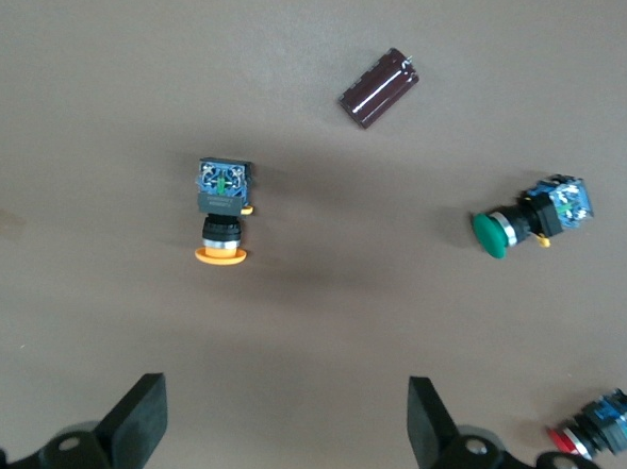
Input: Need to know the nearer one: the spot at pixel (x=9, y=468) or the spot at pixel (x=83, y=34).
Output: the spot at pixel (x=9, y=468)
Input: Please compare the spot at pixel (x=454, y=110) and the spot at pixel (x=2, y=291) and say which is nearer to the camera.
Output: the spot at pixel (x=454, y=110)
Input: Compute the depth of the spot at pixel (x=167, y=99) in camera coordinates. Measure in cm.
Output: 31.1 centimetres
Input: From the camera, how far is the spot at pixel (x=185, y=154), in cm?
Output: 32.3 centimetres
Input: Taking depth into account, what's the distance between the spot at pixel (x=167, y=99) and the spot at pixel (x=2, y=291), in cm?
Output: 22.7 centimetres
